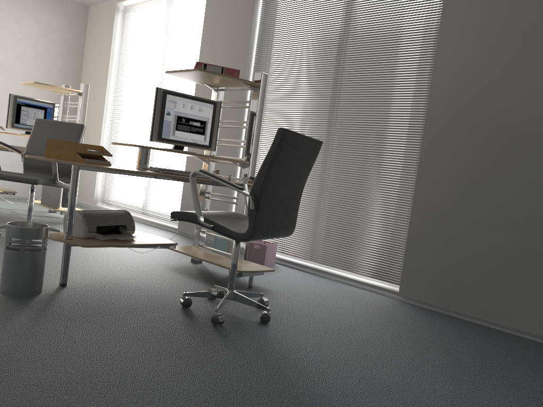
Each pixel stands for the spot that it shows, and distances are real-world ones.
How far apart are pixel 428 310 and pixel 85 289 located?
233 cm

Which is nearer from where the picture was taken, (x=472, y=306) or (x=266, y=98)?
(x=472, y=306)

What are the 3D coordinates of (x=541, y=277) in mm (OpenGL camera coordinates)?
(1716, -470, -2987)

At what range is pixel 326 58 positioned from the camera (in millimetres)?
4261

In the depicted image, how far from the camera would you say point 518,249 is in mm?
3082

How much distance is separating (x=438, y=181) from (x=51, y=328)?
2.69 metres

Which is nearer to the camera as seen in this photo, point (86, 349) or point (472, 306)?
point (86, 349)

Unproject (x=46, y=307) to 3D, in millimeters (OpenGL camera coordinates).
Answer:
(-1125, -522, -2356)

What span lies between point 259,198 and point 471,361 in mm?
1370

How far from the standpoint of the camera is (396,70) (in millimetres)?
3805

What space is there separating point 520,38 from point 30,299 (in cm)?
339

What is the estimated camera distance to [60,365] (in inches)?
68.7

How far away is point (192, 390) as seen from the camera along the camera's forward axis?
5.55ft

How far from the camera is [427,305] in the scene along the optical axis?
11.3 ft

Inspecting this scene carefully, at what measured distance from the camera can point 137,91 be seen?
6.50 meters

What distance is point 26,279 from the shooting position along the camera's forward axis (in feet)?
8.12

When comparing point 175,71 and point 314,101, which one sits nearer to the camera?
point 175,71

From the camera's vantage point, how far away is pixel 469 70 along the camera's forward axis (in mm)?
3348

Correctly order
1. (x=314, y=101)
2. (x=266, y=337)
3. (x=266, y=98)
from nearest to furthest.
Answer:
(x=266, y=337)
(x=314, y=101)
(x=266, y=98)

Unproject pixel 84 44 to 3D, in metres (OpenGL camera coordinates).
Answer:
(-2.85, 2.42, -7.17)

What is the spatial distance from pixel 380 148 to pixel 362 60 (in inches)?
31.2

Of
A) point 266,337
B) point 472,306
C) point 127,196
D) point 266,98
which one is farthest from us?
point 127,196

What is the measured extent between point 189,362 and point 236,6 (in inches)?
162
